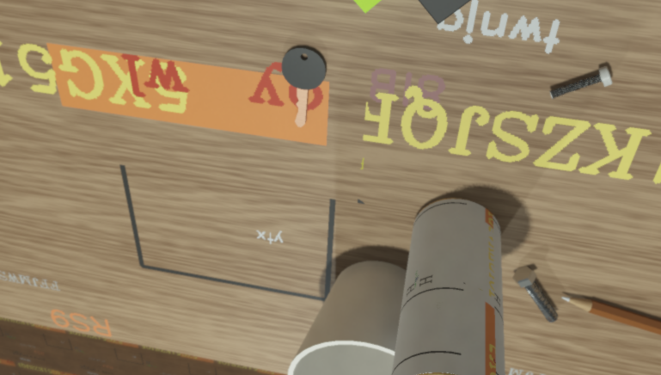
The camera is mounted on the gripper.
Q1. Between the bolt at (584, 83) and the spot at (227, 183), what's closest to the camera?
A1. The bolt at (584, 83).

Q2. How far does the pencil at (633, 319) lie from the point of view of this shot?
A2. Approximately 15.0 inches.

Q3. is the spot at (422, 23) more distant from the lens than the spot at (568, 305)
A3. No.

Q4. Could you estimate how far the key at (303, 75) is from the camera?
A4. Approximately 13.0 inches.

